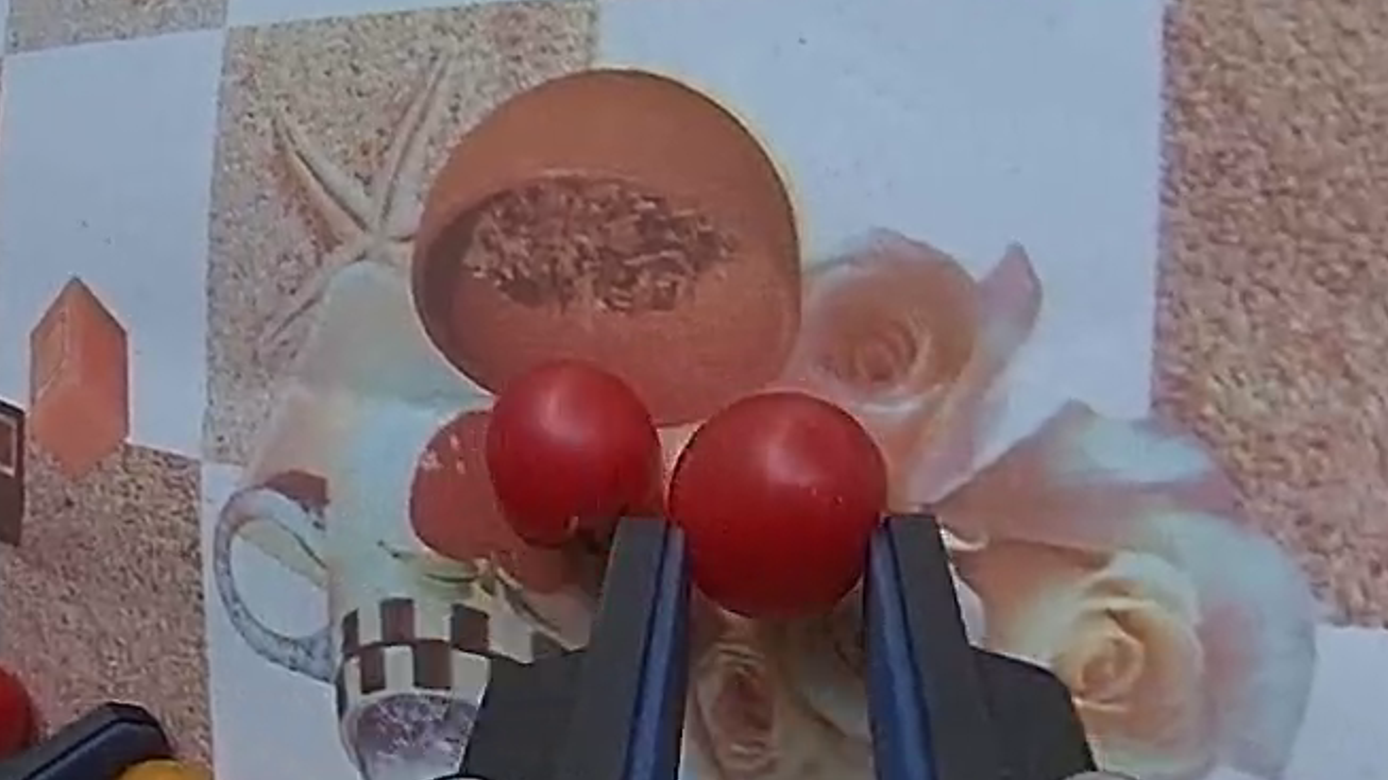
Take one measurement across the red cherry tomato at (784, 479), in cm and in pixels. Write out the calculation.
Real size ≈ 2.2 cm
Opposite edges: (731, 610), (818, 398)
Size in the image = √((818 − 731)² + (610 − 398)²) = 229 px
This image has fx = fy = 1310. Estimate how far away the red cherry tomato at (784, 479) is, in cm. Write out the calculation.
Depth = focal length × real size / size in the image = 1310 × 2.2 / 229 = 12.6 cm
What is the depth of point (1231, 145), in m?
0.121
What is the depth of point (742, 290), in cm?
14.2
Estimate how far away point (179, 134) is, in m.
0.183
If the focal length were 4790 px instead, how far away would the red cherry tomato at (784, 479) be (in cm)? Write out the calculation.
Depth = focal length × real size / size in the image = 4790 × 2.2 / 229 = 46.0 cm
